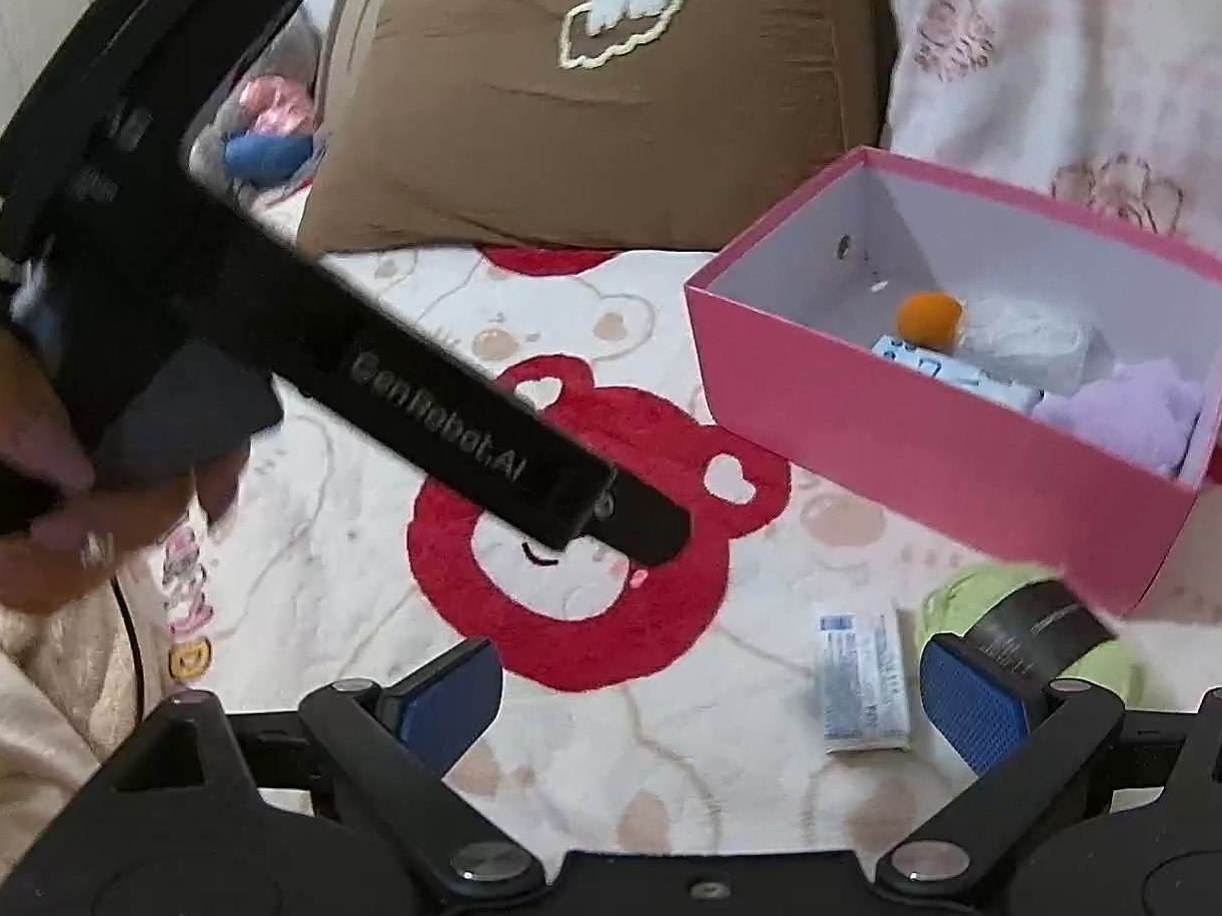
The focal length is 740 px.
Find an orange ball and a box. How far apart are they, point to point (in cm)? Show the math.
Orange ball: at (931, 316), depth ≈ 46.7 cm
Box: at (887, 203), depth ≈ 50.0 cm
Difference in the image plane ≈ 9.4 cm
Depth difference = 50.0 - 46.7 = 3.3 cm
Straight-line distance = sqrt(difference in the image plane^2 + depth difference^2) = sqrt(9.4^2 + 3.3^2) = 10.0 cm
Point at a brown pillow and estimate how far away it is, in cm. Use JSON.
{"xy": [742, 63], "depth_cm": 49.8}
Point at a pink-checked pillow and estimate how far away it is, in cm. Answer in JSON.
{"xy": [1153, 36], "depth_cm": 34.5}
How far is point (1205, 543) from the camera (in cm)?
36.2
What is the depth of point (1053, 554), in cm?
35.2
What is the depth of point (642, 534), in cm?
18.1
